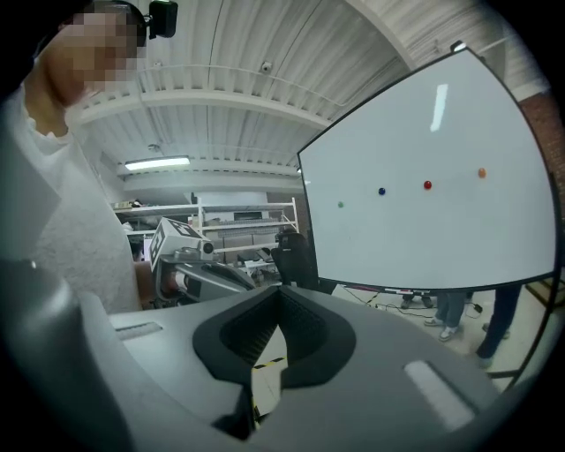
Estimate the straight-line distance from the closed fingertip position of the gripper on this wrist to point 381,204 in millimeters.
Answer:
608

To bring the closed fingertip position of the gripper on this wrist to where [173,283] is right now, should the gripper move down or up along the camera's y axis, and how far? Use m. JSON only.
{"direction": "down", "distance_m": 0.033}

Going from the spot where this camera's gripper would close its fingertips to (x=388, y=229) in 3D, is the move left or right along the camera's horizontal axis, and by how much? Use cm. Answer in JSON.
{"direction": "right", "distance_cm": 46.1}

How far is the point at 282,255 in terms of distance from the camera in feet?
4.484

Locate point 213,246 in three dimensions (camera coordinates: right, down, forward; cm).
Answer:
(-11.6, 3.8, 20.7)

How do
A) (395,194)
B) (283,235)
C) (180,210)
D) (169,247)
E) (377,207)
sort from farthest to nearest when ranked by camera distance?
1. (180,210)
2. (283,235)
3. (377,207)
4. (395,194)
5. (169,247)

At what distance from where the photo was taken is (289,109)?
5.016ft

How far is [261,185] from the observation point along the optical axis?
3.424 m

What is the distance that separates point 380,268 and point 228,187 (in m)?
3.326

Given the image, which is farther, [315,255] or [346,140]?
[315,255]

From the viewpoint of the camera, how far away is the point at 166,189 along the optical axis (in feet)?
7.732

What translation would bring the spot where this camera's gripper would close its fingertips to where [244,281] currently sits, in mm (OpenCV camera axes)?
(-38, 16, 44)

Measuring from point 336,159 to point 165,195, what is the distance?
3668 millimetres

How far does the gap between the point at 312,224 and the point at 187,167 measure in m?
2.919

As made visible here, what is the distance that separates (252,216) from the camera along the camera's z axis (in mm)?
4034

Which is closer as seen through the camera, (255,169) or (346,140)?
(346,140)

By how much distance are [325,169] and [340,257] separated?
0.512m

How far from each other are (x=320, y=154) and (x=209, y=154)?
7.838ft

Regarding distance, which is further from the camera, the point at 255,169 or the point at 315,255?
the point at 255,169

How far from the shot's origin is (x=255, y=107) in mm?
1335

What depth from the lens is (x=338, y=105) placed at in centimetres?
166.9

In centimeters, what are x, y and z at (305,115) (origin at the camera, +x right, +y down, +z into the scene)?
(35.8, -166.4, 168.9)

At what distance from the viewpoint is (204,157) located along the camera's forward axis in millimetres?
2290

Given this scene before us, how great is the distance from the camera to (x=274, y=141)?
227.5 cm

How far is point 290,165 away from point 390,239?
10.338ft

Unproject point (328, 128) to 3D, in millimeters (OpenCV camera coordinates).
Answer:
(280, -578, 681)

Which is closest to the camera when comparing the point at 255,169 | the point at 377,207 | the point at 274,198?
the point at 377,207
